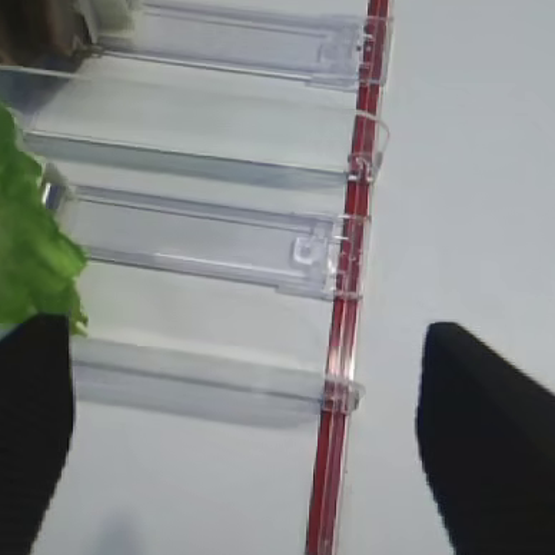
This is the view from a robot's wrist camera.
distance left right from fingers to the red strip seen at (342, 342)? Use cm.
3.7 centimeters to the right
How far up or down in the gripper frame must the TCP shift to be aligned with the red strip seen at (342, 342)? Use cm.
9.0 centimeters down
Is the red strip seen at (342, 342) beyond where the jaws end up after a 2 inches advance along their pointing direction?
yes
